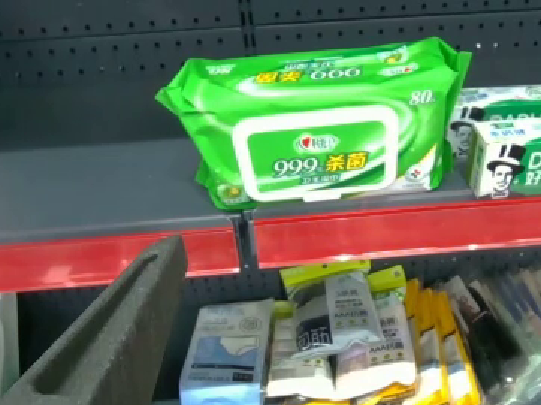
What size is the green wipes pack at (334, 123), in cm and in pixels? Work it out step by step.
Physical size ~ 17.9 cm
Opposite edges: (192, 136), (448, 114)
Size in the image = sqrt((448 - 192)**2 + (136 - 114)**2) = 257 px
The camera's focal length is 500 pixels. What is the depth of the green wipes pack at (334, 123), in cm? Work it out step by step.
Distance = focal length * physical size / size in the image = 500 * 17.9 / 257 = 34.8 cm
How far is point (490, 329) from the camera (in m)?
0.78
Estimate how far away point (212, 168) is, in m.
0.36
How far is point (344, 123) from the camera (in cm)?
33.5
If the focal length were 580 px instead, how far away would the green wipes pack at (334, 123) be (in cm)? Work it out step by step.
Distance = focal length * physical size / size in the image = 580 * 17.9 / 257 = 40.4 cm
